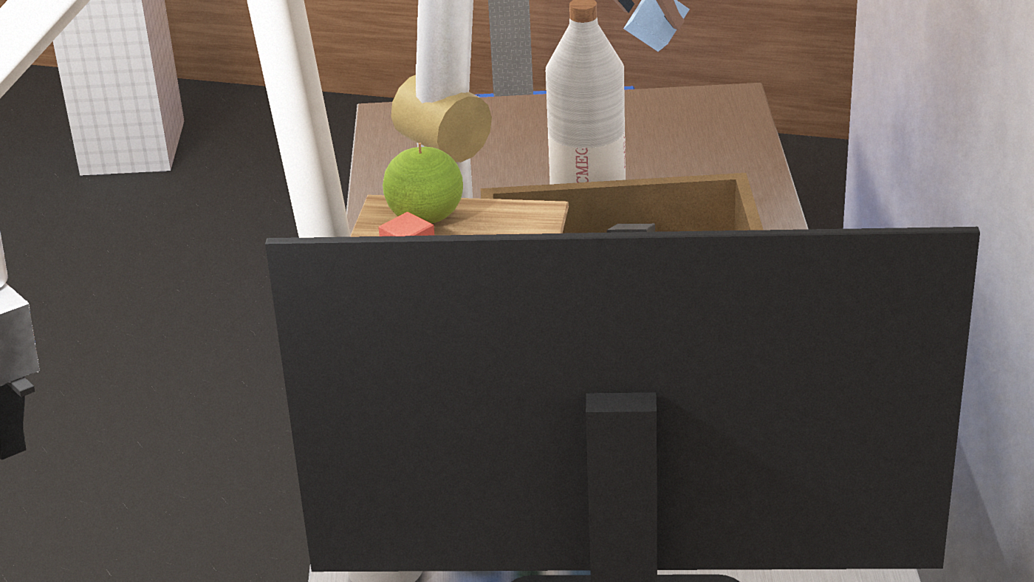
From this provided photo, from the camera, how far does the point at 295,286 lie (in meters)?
1.383

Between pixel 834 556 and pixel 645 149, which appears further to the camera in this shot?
pixel 645 149

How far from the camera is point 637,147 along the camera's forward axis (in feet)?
7.696

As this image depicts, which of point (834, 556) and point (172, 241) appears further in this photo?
point (172, 241)

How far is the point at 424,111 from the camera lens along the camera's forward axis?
2.018 metres

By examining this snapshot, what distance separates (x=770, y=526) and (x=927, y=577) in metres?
0.771

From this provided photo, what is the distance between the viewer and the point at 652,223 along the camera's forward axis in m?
2.049

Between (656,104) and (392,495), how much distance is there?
108.2 cm

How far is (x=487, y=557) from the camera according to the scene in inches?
60.03

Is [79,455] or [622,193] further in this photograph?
[79,455]

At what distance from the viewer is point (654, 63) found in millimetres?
4255

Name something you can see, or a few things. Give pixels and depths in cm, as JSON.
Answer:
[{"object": "block", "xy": [653, 24], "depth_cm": 220.0}]

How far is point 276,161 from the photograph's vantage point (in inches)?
167.53

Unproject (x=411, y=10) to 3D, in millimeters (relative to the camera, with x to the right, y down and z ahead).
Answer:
(-256, -678, 4360)

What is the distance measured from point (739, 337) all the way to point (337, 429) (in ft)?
1.091

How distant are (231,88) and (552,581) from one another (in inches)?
123.76

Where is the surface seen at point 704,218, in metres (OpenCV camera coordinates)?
(0.213, -0.083, 2.048)

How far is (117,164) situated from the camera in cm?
421.9
